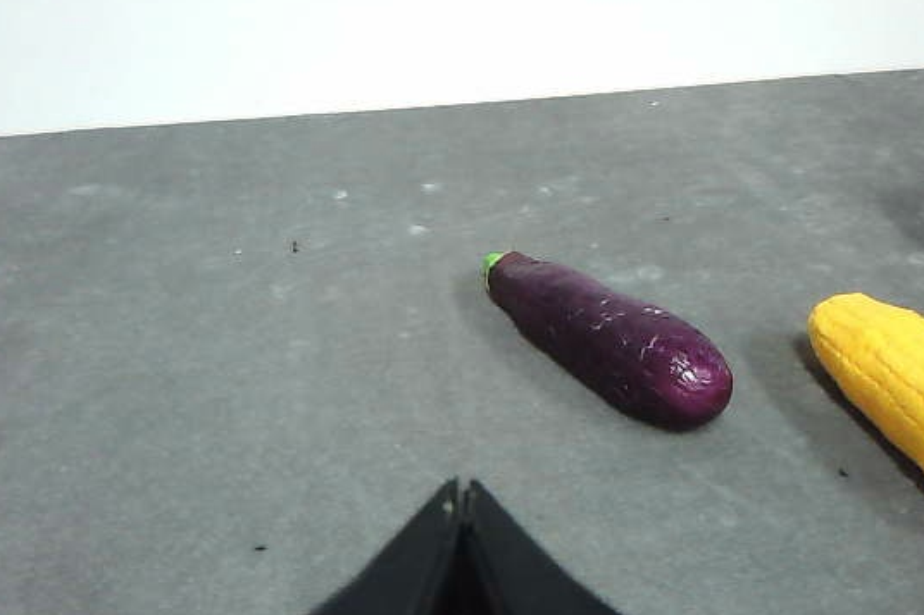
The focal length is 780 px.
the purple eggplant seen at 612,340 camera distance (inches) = 12.8
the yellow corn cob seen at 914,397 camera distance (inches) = 11.3
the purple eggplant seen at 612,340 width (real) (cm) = 4.2
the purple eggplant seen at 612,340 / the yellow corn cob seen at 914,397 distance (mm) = 111
